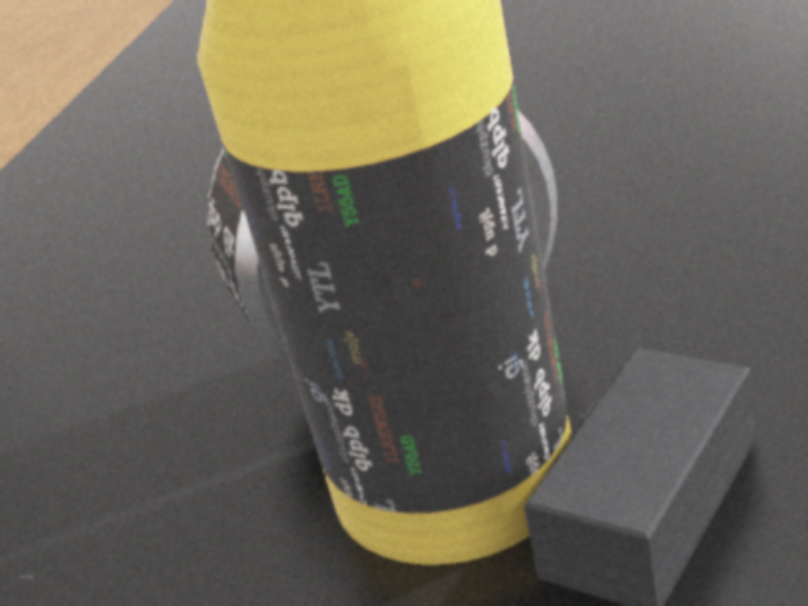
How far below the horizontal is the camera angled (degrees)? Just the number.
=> 32
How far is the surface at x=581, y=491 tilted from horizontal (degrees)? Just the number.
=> 0
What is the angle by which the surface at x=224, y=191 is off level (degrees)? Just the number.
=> 60
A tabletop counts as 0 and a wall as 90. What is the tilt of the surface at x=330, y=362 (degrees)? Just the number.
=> 90
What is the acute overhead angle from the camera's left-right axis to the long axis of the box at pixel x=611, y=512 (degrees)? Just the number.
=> 57
